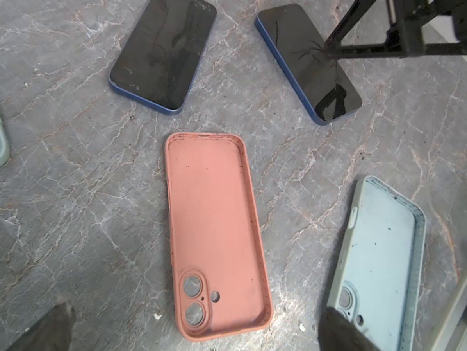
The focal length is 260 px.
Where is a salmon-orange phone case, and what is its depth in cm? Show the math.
Position in the image: (221, 284)
Opposite edges: (170, 239), (258, 226)
Size in pixels = √((258 − 170)² + (239 − 226)²) = 89 px
Physical size ≈ 7.5 cm
Depth = focal length × physical size ÷ size in pixels = 260 × 7.5 ÷ 89 = 21.9 cm
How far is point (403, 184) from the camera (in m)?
0.282
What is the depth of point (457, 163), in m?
0.313
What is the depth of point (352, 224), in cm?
24.4
